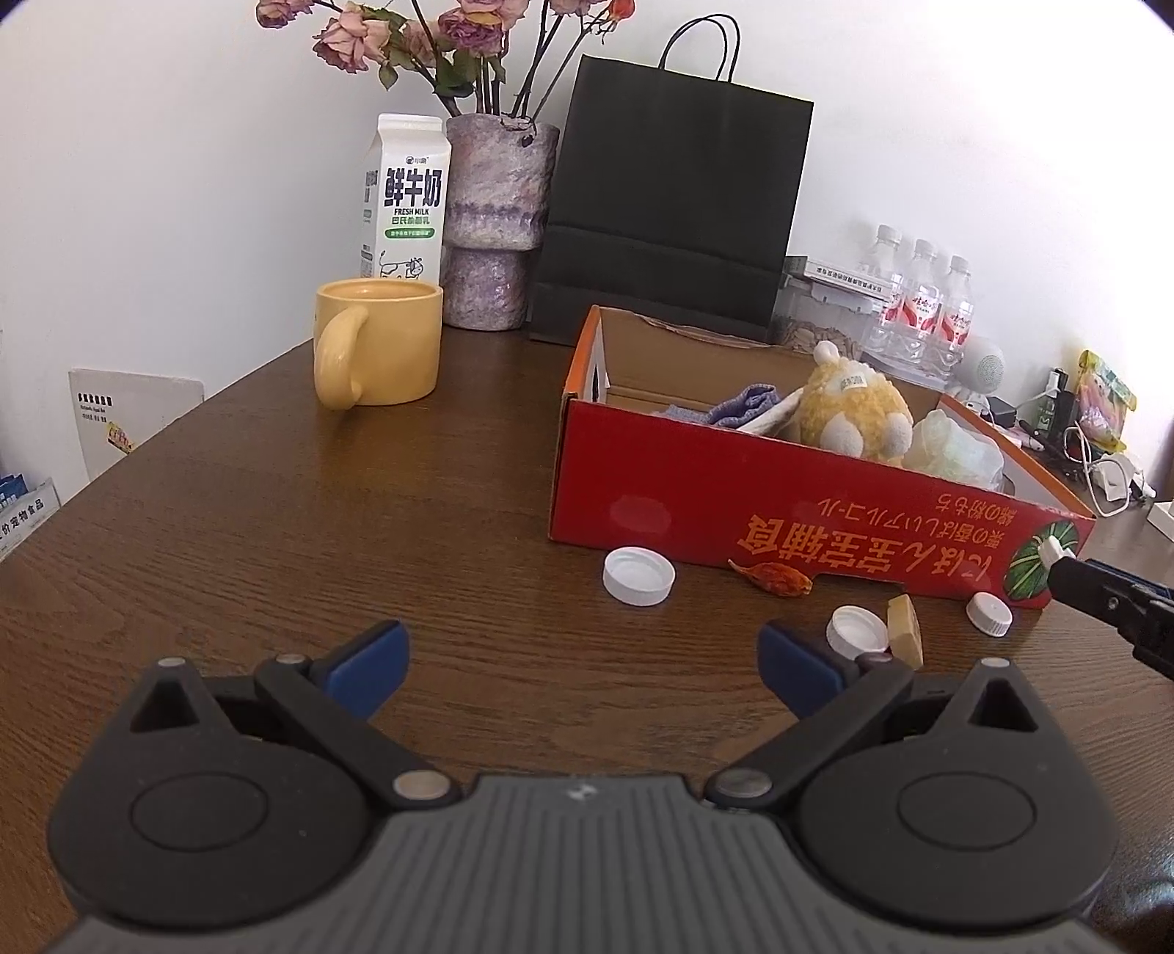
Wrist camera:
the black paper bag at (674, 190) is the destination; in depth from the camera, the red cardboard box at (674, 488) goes farther
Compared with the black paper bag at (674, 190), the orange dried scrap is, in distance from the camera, closer.
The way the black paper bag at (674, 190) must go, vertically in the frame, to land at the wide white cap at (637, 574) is down.
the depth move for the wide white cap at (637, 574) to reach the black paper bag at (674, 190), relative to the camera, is farther
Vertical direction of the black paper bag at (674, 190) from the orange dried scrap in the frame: up
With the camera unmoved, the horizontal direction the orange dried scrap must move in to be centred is left.
